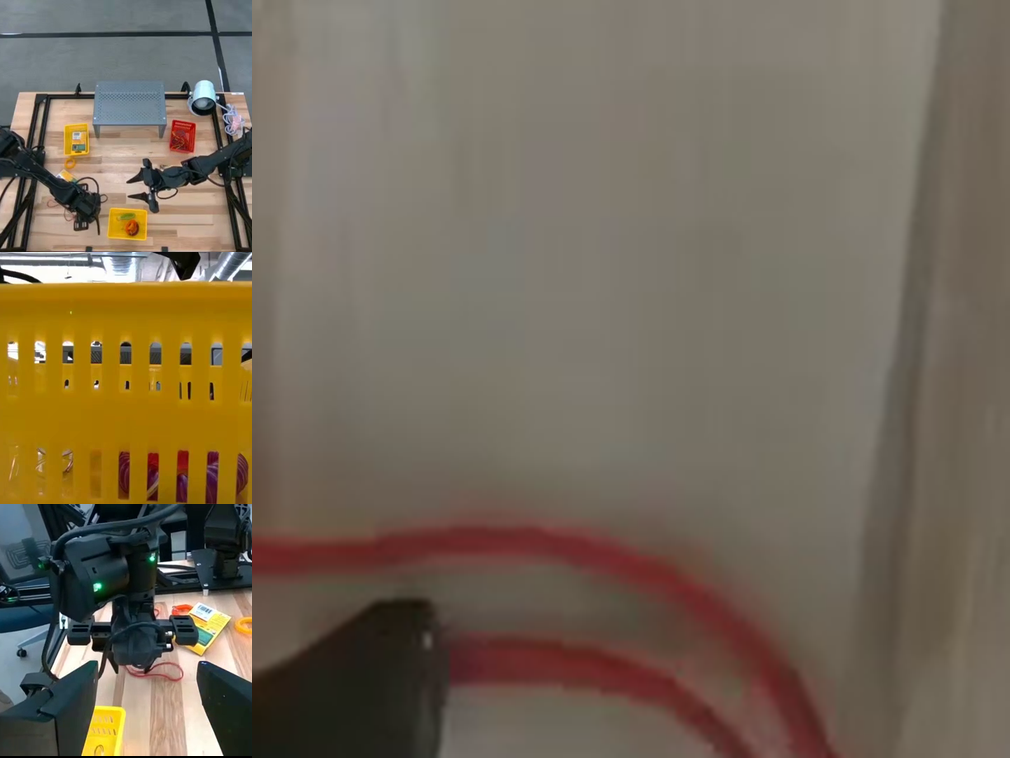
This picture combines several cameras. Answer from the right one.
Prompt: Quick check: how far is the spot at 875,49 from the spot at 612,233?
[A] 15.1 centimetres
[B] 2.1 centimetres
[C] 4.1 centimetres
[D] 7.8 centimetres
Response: B

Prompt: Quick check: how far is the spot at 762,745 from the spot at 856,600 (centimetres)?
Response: 1.3 centimetres.

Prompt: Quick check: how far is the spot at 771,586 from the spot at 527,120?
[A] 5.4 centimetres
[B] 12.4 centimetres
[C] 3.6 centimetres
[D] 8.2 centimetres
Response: C

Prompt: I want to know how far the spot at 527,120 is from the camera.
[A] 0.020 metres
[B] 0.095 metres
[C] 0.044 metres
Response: B

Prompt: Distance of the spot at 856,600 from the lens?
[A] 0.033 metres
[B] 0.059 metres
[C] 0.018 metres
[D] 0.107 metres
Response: D

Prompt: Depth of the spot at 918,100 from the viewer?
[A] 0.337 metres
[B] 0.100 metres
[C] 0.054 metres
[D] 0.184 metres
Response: B

